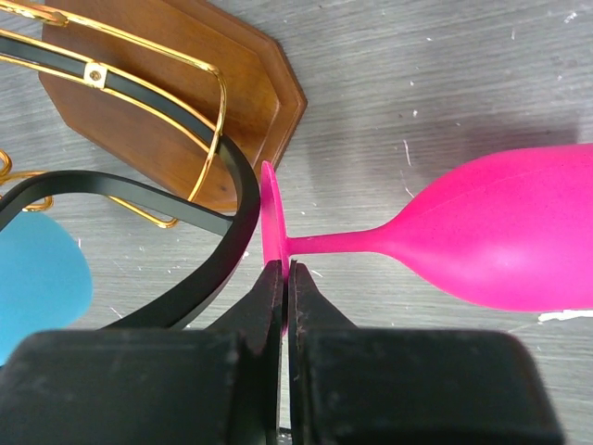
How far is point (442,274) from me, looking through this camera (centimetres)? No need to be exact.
~16 centimetres
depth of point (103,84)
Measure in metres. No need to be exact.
~0.25 metres
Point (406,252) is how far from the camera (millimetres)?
~160 millimetres
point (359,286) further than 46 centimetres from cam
no
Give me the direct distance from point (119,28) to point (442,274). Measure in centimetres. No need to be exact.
~26 centimetres
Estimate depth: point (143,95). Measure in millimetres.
~248 millimetres
